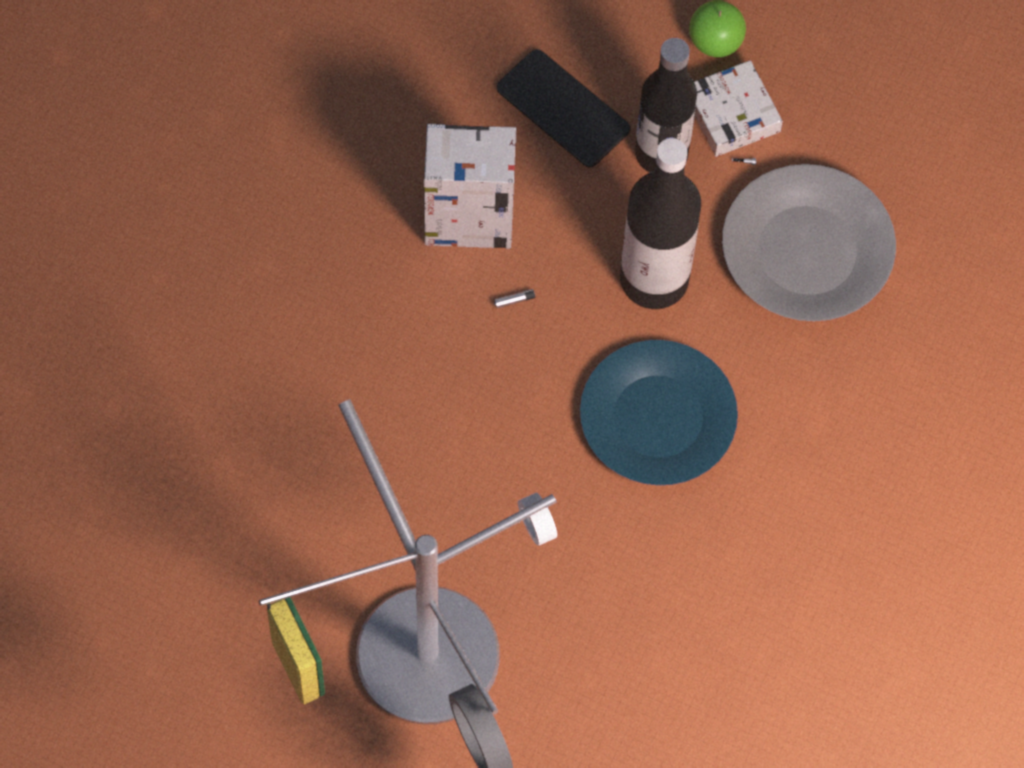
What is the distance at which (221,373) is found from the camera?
346.6 cm

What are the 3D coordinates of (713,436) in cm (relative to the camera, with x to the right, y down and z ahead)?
(21.5, 5.6, 343.6)

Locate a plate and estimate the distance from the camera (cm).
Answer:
(659, 412), 345.3 cm

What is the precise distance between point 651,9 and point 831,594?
28.47 inches

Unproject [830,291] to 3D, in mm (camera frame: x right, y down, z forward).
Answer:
(348, -101, 3512)

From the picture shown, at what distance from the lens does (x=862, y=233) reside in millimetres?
3537

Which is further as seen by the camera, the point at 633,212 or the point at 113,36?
the point at 113,36

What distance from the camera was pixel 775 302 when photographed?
3492 mm

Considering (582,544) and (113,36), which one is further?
(113,36)

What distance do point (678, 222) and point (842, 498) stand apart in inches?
13.92

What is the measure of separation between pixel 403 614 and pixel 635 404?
0.346m

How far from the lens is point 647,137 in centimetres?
350.2

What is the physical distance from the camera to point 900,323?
3504 mm

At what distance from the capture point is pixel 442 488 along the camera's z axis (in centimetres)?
341.8

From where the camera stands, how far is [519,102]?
359.3 centimetres

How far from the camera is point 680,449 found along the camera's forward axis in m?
3.437

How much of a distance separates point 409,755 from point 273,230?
0.617 m
